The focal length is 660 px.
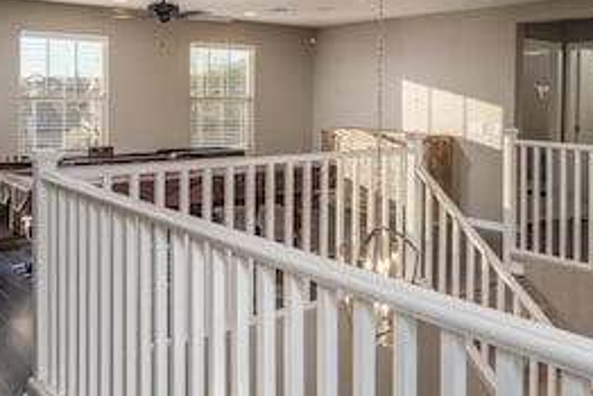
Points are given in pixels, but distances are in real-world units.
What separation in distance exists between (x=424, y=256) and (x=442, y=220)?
0.26 metres

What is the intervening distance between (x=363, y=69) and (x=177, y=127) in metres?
2.49

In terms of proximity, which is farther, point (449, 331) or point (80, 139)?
point (80, 139)

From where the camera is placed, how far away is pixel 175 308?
2.16m

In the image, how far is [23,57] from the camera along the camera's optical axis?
781 centimetres

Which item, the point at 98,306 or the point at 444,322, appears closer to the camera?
the point at 444,322

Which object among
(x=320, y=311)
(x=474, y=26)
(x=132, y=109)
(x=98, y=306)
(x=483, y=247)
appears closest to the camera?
(x=320, y=311)

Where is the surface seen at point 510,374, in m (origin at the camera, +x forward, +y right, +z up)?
(1.06, 0.35, -0.28)

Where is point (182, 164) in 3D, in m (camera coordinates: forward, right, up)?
(3.24, -0.50, 0.17)

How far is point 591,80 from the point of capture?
696 centimetres

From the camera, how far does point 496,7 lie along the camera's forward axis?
6.88m

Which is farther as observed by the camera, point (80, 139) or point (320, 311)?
point (80, 139)

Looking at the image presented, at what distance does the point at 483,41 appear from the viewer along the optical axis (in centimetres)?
713

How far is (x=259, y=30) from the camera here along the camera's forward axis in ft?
30.6

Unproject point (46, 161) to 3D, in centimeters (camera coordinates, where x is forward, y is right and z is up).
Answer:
(314, -103, 18)

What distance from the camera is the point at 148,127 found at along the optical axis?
341 inches

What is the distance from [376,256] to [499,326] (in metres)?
2.80

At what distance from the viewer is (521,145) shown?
4.84 meters

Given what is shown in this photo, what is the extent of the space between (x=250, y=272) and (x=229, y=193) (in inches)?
60.0

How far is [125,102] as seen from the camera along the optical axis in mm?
8463

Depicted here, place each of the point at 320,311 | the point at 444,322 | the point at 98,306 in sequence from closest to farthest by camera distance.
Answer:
1. the point at 444,322
2. the point at 320,311
3. the point at 98,306

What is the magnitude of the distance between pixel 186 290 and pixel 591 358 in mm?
1381

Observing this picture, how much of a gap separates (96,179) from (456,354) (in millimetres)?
2428
